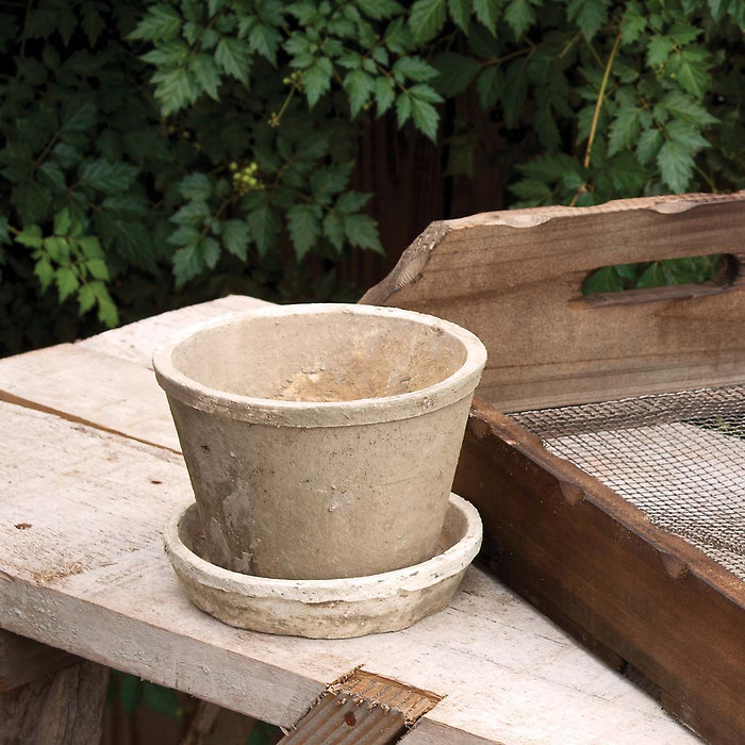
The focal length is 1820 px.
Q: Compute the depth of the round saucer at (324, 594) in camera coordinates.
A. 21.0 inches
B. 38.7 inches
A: B.
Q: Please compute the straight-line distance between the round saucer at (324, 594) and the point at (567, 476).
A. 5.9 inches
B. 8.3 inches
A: A.
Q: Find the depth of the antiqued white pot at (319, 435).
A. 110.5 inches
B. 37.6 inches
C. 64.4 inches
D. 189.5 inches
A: B.
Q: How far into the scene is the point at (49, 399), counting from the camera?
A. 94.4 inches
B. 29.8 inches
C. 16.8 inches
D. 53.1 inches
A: D.
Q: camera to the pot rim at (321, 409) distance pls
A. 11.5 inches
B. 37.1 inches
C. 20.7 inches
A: B.
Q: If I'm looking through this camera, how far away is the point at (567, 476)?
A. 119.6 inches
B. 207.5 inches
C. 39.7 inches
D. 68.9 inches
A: C.
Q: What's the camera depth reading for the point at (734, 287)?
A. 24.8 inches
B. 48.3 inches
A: B.
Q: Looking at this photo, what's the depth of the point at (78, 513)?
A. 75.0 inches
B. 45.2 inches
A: B.
